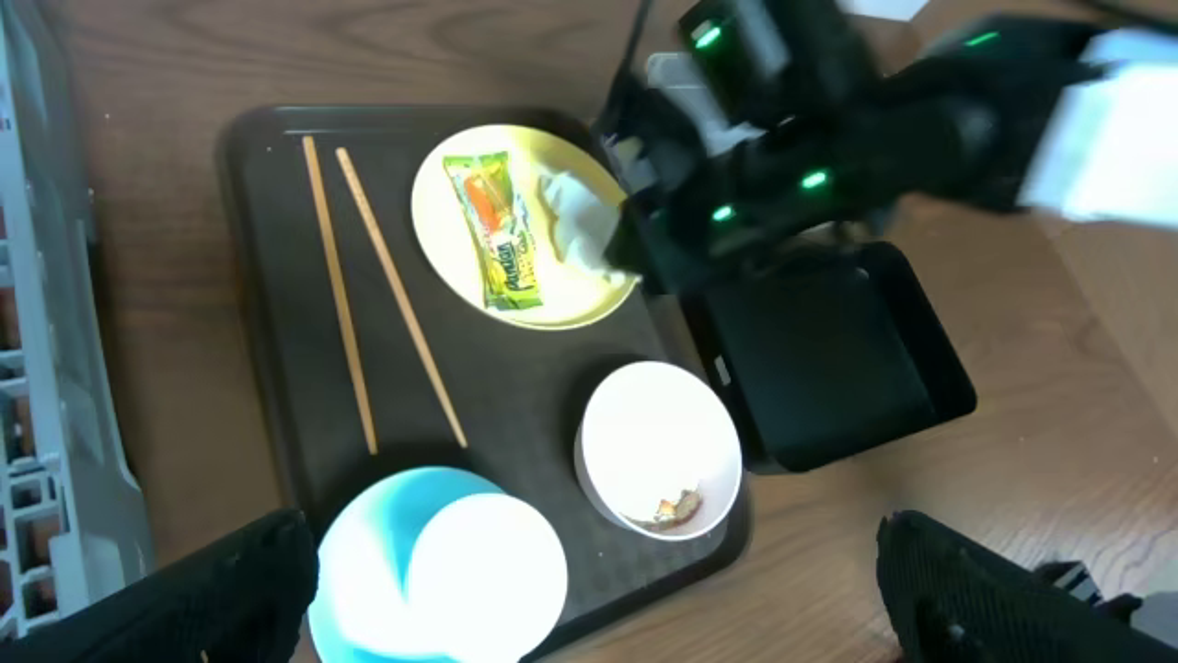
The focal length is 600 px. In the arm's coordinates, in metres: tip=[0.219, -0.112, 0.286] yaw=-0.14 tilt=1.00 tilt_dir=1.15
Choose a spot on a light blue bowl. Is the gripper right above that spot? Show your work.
Light blue bowl: pixel (358, 614)
Spot straight below the gripper: (403, 607)
Offset right in the image ~ -0.014 m
Offset up in the image ~ 0.000 m
Image right, in the arm's axes = (cos(yaw), sin(yaw)) = (cos(-0.14), sin(-0.14)) = (0.990, -0.140)
Image up, in the arm's axes = (-sin(yaw), cos(yaw)) = (0.140, 0.990)
Move = offset right * image right + offset up * image up = -0.014 * (0.990, -0.140) + 0.000 * (0.140, 0.990) = (-0.014, 0.002) m
Target = tip + move = (0.219, -0.112) + (-0.014, 0.002) = (0.205, -0.110) m
Distance to move = sqrt((-0.014)**2 + 0.002**2) = 0.014 m
Lined up (within 0.02 m)? 0.014 < 0.02, so yes
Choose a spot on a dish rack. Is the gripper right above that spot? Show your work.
Dish rack: pixel (76, 536)
Spot straight below the gripper: (403, 607)
Offset right in the image ~ -0.123 m
Offset up in the image ~ 0.020 m
Image right, in the arm's axes = (cos(yaw), sin(yaw)) = (cos(-0.14), sin(-0.14)) = (0.990, -0.140)
Image up, in the arm's axes = (-sin(yaw), cos(yaw)) = (0.140, 0.990)
Move = offset right * image right + offset up * image up = -0.123 * (0.990, -0.140) + 0.020 * (0.140, 0.990) = (-0.119, 0.037) m
Target = tip + move = (0.219, -0.112) + (-0.119, 0.037) = (0.100, -0.075) m
Distance to move = sqrt((-0.119)**2 + 0.037**2) = 0.125 m
Lined up (within 0.02 m)? 0.125 >= 0.02, so no
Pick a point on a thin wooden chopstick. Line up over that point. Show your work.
Thin wooden chopstick: pixel (341, 153)
Spot straight below the gripper: (403, 607)
Offset right in the image ~ -0.080 m
Offset up in the image ~ 0.306 m
Image right, in the arm's axes = (cos(yaw), sin(yaw)) = (cos(-0.14), sin(-0.14)) = (0.990, -0.140)
Image up, in the arm's axes = (-sin(yaw), cos(yaw)) = (0.140, 0.990)
Move = offset right * image right + offset up * image up = -0.080 * (0.990, -0.140) + 0.306 * (0.140, 0.990) = (-0.036, 0.314) m
Target = tip + move = (0.219, -0.112) + (-0.036, 0.314) = (0.183, 0.202) m
Distance to move = sqrt((-0.036)**2 + 0.314**2) = 0.316 m
Lined up to begin with (within 0.02 m)? 0.316 >= 0.02, so no
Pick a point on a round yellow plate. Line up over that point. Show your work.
Round yellow plate: pixel (578, 295)
Spot straight below the gripper: (403, 607)
Offset right in the image ~ 0.110 m
Offset up in the image ~ 0.230 m
Image right, in the arm's axes = (cos(yaw), sin(yaw)) = (cos(-0.14), sin(-0.14)) = (0.990, -0.140)
Image up, in the arm's axes = (-sin(yaw), cos(yaw)) = (0.140, 0.990)
Move = offset right * image right + offset up * image up = 0.110 * (0.990, -0.140) + 0.230 * (0.140, 0.990) = (0.141, 0.212) m
Target = tip + move = (0.219, -0.112) + (0.141, 0.212) = (0.360, 0.100) m
Distance to move = sqrt(0.141**2 + 0.212**2) = 0.255 m
Lined up to begin with (within 0.02 m)? 0.255 >= 0.02, so no
